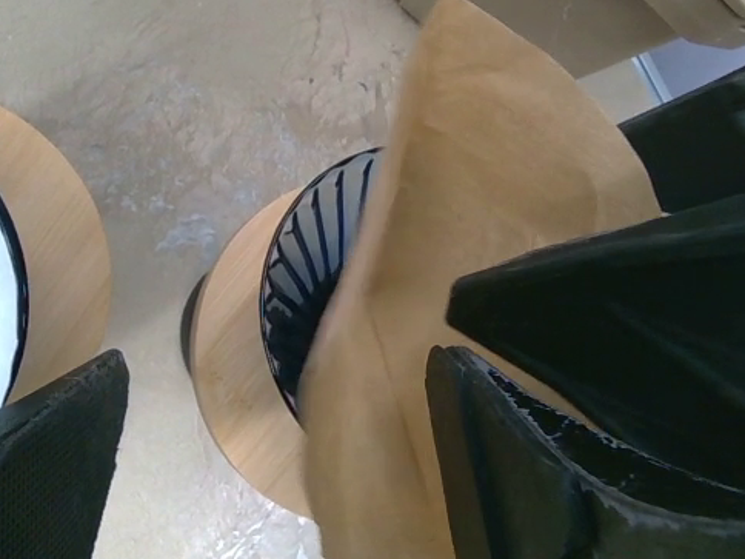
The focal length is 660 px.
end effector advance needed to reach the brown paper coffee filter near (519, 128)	1 inch
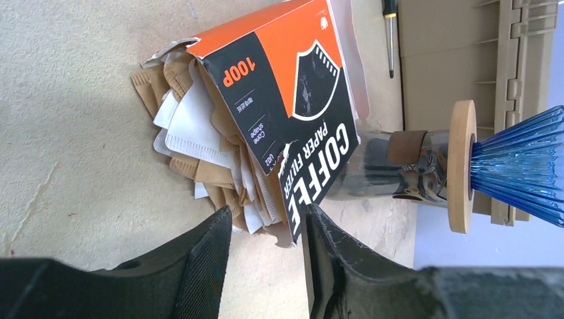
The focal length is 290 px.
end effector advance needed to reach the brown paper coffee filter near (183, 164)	1 inch
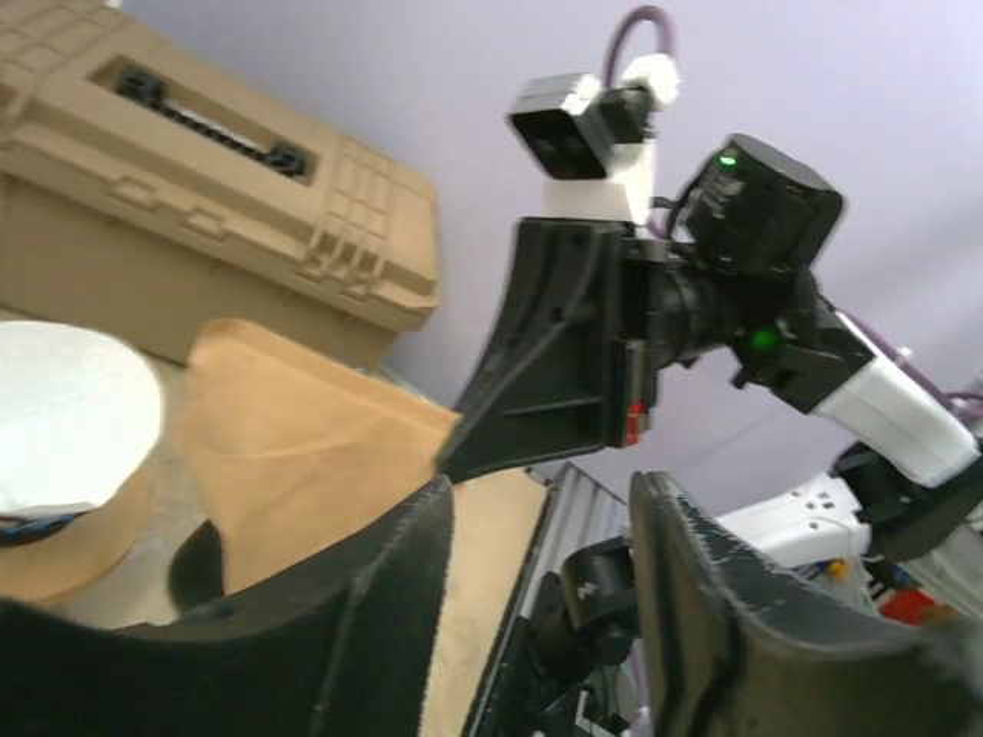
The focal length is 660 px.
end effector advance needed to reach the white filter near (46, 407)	5 inches
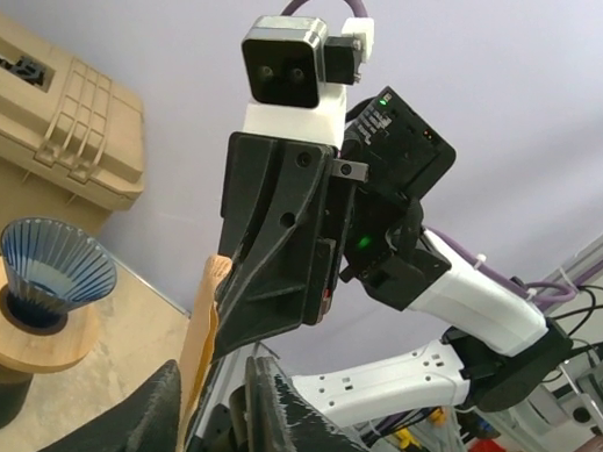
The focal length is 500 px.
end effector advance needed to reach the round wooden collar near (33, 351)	6 inches
